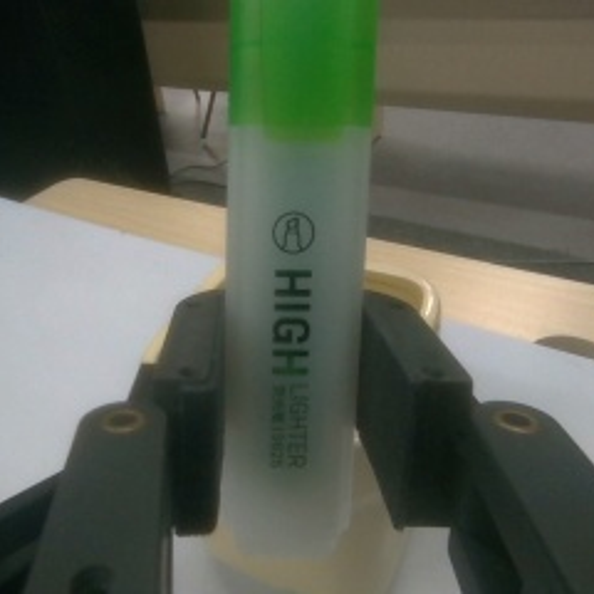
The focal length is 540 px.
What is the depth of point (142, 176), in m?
1.356
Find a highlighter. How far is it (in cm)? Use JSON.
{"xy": [303, 40], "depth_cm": 7.8}
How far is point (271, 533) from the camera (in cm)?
9.4
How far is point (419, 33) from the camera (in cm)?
138.4
